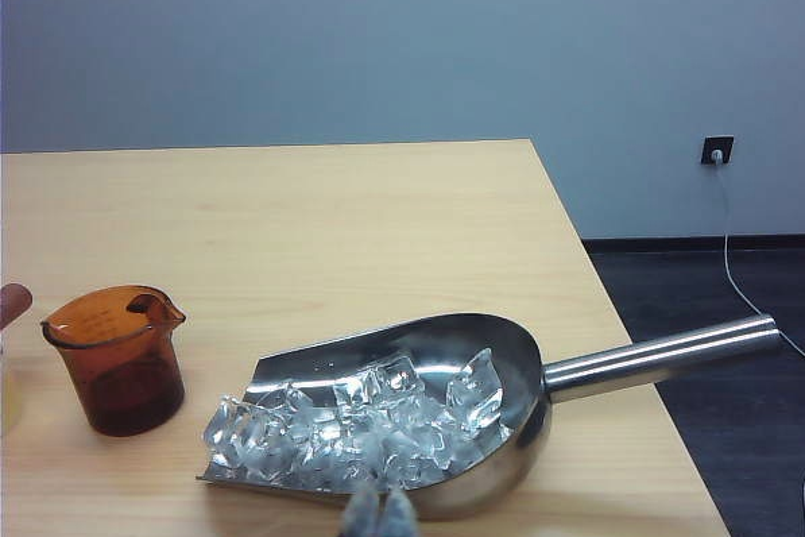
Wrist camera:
Which side of the straight tube handle do I nudge, left or right, so it ends up farther from the middle of the image?
Options: right | left

left

If a plan requires the straight tube handle to be left of the gripper in the camera view, is that requirement met?
Options: yes | no

no

